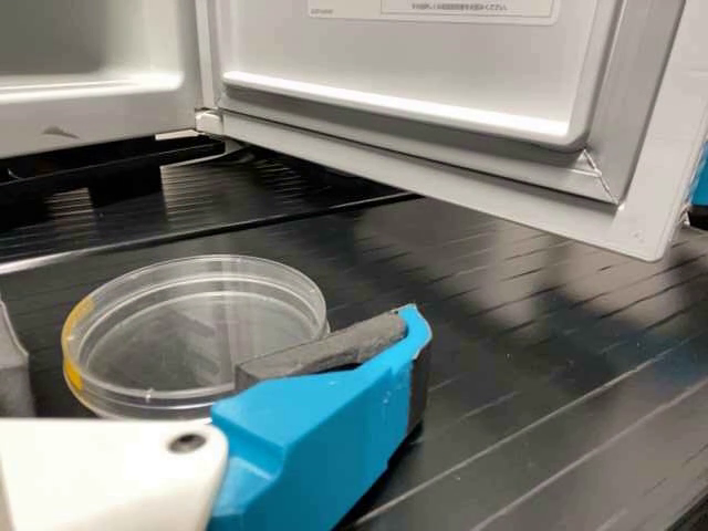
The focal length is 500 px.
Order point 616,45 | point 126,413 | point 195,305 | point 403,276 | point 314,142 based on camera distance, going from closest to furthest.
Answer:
point 126,413 → point 616,45 → point 195,305 → point 403,276 → point 314,142

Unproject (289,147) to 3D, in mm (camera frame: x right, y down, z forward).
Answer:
(-41, -78, 340)

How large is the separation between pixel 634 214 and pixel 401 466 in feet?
0.44

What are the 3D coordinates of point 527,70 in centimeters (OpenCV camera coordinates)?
(7.4, -8.0, 21.0)

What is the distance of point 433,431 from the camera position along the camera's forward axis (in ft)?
0.54

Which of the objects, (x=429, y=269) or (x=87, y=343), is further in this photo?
(x=429, y=269)

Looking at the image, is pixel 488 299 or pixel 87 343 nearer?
pixel 87 343

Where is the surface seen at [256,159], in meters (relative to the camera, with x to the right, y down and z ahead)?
(-0.090, -0.098, 0.479)

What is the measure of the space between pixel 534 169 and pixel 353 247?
11.6cm

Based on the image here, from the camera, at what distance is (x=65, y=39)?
457 millimetres

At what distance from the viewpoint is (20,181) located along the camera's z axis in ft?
0.99

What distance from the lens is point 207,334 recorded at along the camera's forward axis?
205mm

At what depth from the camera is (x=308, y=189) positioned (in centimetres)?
40.0

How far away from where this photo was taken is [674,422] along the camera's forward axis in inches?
6.85

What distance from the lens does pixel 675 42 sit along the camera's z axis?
171mm

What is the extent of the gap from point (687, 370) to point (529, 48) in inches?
5.74

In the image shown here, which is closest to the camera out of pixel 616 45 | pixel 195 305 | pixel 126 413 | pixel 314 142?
pixel 126 413

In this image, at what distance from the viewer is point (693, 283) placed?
0.886 ft

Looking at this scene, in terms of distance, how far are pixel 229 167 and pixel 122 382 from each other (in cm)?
30.5

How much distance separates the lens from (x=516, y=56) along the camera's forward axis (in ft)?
0.69

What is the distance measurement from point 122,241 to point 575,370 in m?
0.25

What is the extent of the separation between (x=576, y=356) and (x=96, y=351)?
7.45 inches

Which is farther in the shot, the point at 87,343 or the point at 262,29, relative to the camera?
the point at 262,29
